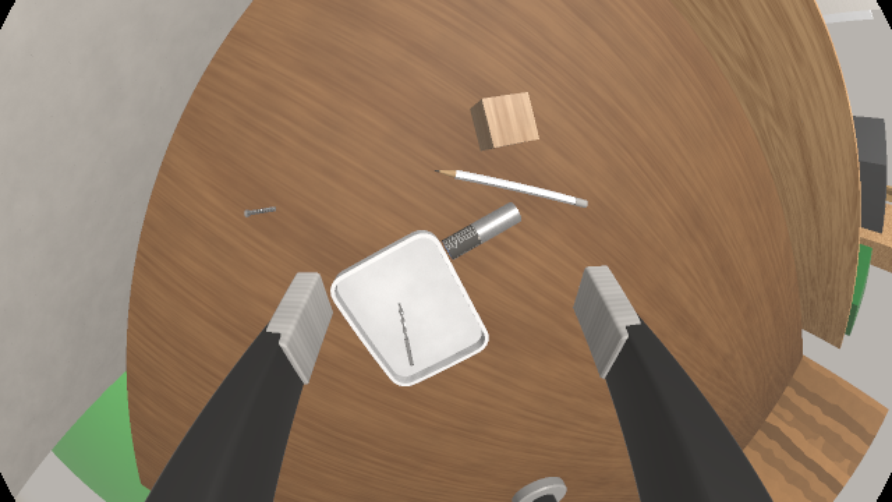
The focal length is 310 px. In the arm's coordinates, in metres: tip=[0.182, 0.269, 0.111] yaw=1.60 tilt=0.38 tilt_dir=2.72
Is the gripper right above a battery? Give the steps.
Battery: at (482, 230)
Going straight down, the gripper lands at: (417, 219)
Error right in the image ≈ 0.049 m
Error up in the image ≈ -0.008 m
Image right, in the arm's axes = (cos(yaw), sin(yaw)) = (cos(1.60), sin(1.60)) = (-0.029, 1.000)
Image up, in the arm's axes = (-sin(yaw), cos(yaw)) = (-1.000, -0.029)
Move = error right · image right + error up · image up = 0.049 · (-0.029, 1.000) + (-0.008) · (-1.000, -0.029) = (0.007, 0.049) m
Goal = tip + move = (0.182, 0.269) + (0.007, 0.049) = (0.189, 0.318) m
Distance to move = √(0.007² + 0.049²) = 0.049 m
Lined up (within 0.02 m)? 0.049 ≥ 0.02, so no
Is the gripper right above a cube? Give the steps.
Cube: at (503, 120)
Going straight down, the gripper lands at: (417, 219)
Error right in the image ≈ 0.060 m
Error up in the image ≈ 0.074 m
Image right, in the arm's axes = (cos(yaw), sin(yaw)) = (cos(1.60), sin(1.60)) = (-0.029, 1.000)
Image up, in the arm's axes = (-sin(yaw), cos(yaw)) = (-1.000, -0.029)
Move = error right · image right + error up · image up = 0.060 · (-0.029, 1.000) + 0.074 · (-1.000, -0.029) = (-0.076, 0.058) m
Goal = tip + move = (0.182, 0.269) + (-0.076, 0.058) = (0.106, 0.327) m
Distance to move = √((-0.076)² + 0.058²) = 0.096 m
Lined up (within 0.02 m)? 0.096 ≥ 0.02, so no
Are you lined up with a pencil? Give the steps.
Pencil: at (513, 187)
Going straight down, the gripper lands at: (417, 219)
Error right in the image ≈ 0.079 m
Error up in the image ≈ 0.025 m
Image right, in the arm's axes = (cos(yaw), sin(yaw)) = (cos(1.60), sin(1.60)) = (-0.029, 1.000)
Image up, in the arm's axes = (-sin(yaw), cos(yaw)) = (-1.000, -0.029)
Move = error right · image right + error up · image up = 0.079 · (-0.029, 1.000) + 0.025 · (-1.000, -0.029) = (-0.027, 0.078) m
Goal = tip + move = (0.182, 0.269) + (-0.027, 0.078) = (0.155, 0.347) m
Distance to move = √((-0.027)² + 0.078²) = 0.083 m
Lined up (within 0.02 m)? 0.083 ≥ 0.02, so no
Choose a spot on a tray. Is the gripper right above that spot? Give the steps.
Tray: at (423, 306)
Going straight down, the gripper lands at: (417, 219)
Error right in the image ≈ 0.000 m
Error up in the image ≈ -0.074 m
Image right, in the arm's axes = (cos(yaw), sin(yaw)) = (cos(1.60), sin(1.60)) = (-0.029, 1.000)
Image up, in the arm's axes = (-sin(yaw), cos(yaw)) = (-1.000, -0.029)
Move = error right · image right + error up · image up = 0.000 · (-0.029, 1.000) + (-0.074) · (-1.000, -0.029) = (0.074, 0.002) m
Goal = tip + move = (0.182, 0.269) + (0.074, 0.002) = (0.256, 0.271) m
Distance to move = √(0.074² + 0.002²) = 0.074 m
Lined up (within 0.02 m)? 0.074 ≥ 0.02, so no
